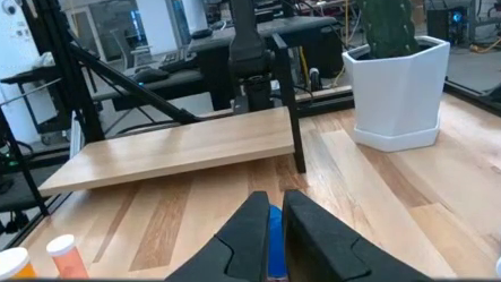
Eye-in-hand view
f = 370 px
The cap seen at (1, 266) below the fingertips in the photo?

yes

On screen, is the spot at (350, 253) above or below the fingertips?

below

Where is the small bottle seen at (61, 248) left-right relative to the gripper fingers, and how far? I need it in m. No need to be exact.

0.19 to the left

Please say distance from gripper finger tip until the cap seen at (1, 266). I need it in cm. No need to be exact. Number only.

35

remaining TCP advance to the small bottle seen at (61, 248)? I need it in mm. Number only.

213

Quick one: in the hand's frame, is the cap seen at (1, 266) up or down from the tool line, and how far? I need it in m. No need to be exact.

0.18 down

